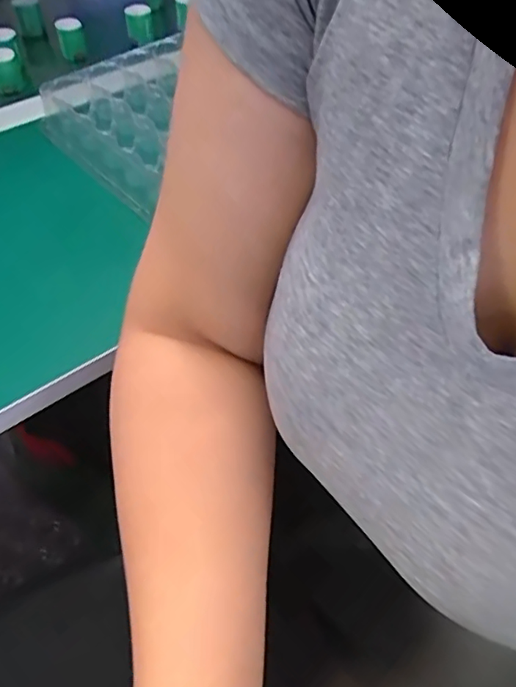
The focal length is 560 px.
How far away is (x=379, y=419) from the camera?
0.220 metres

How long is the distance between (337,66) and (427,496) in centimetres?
16.1

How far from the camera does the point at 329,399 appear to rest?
230 millimetres

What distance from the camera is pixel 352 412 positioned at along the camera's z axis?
226 mm

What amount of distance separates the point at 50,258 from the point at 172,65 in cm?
26.1

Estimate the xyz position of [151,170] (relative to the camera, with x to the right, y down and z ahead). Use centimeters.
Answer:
(-9.3, -15.1, 48.9)

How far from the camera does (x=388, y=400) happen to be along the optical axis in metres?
0.215

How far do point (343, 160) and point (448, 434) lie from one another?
4.19 inches

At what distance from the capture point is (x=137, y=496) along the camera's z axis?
0.282m

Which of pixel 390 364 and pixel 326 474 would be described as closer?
pixel 390 364

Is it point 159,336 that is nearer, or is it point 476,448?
point 476,448

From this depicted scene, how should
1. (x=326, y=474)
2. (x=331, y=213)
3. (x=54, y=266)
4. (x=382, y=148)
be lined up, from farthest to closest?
(x=54, y=266), (x=326, y=474), (x=331, y=213), (x=382, y=148)

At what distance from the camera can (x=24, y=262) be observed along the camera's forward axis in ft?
2.102

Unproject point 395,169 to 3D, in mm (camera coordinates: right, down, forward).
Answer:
(47, -59, 191)

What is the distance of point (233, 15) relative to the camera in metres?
0.212

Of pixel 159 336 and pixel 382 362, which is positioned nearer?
pixel 382 362

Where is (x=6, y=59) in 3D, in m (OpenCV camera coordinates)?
(-0.266, -0.301, 0.590)

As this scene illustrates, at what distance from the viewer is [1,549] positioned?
773mm

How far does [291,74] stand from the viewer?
0.221 meters

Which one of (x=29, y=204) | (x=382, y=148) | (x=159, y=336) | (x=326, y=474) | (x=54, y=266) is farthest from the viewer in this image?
(x=54, y=266)

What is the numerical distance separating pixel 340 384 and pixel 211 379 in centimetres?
8.9

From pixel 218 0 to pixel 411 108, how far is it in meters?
0.092

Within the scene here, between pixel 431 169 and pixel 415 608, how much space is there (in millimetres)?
396
